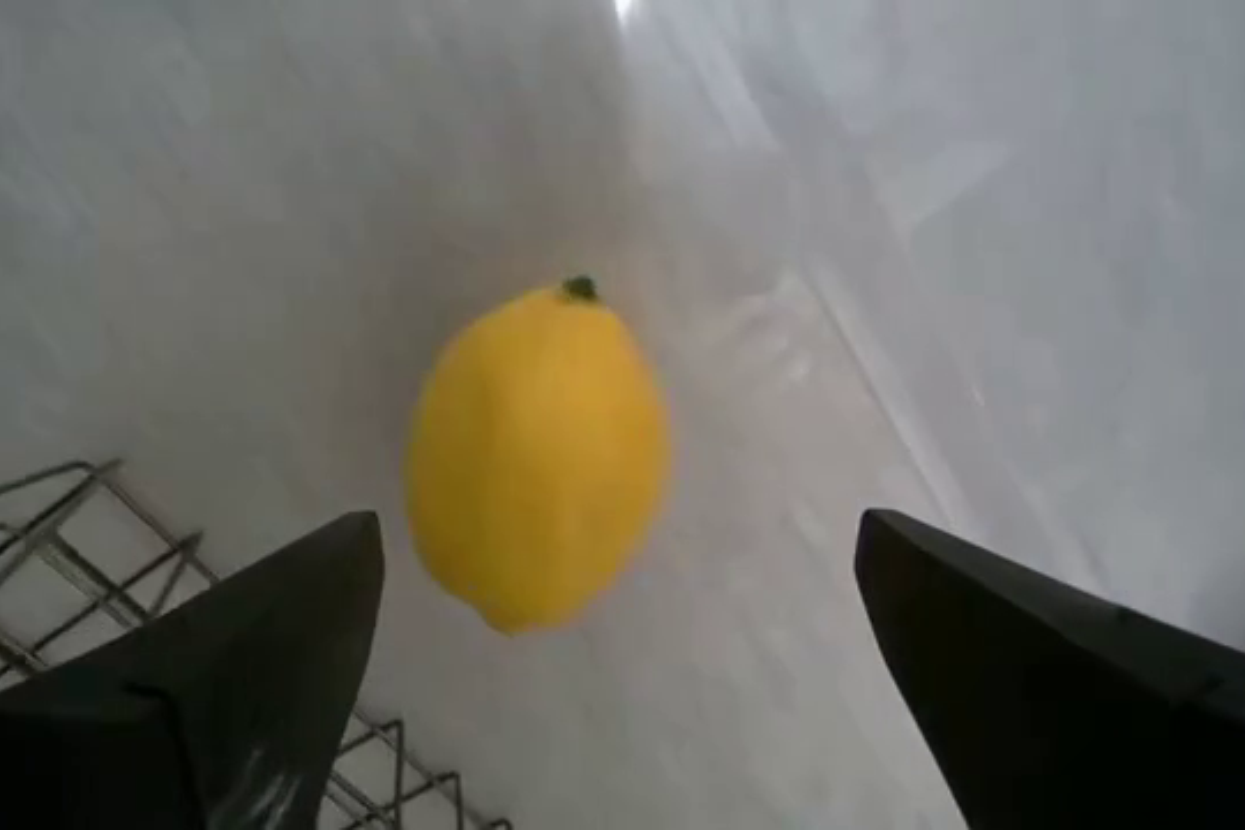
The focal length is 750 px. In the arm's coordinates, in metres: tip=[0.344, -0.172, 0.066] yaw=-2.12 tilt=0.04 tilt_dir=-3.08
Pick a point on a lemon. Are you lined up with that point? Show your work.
Lemon: pixel (538, 453)
Where the gripper would land: (616, 505)
Error right in the picture ≈ -0.012 m
Error up in the picture ≈ 0.010 m
Picture right, in the arm's axes = (cos(yaw), sin(yaw)) = (cos(-2.12), sin(-2.12)) = (-0.522, -0.853)
Picture up, in the arm's axes = (-sin(yaw), cos(yaw)) = (0.853, -0.522)
Move = error right × picture right + error up × picture up = -0.012 × (-0.522, -0.853) + 0.010 × (0.853, -0.522) = (0.015, 0.005) m
Target = tip + move = (0.344, -0.172) + (0.015, 0.005) = (0.359, -0.167) m
Distance to move = √(0.015² + 0.005²) = 0.016 m
Lined up (within 0.02 m)? 0.016 < 0.02, so yes
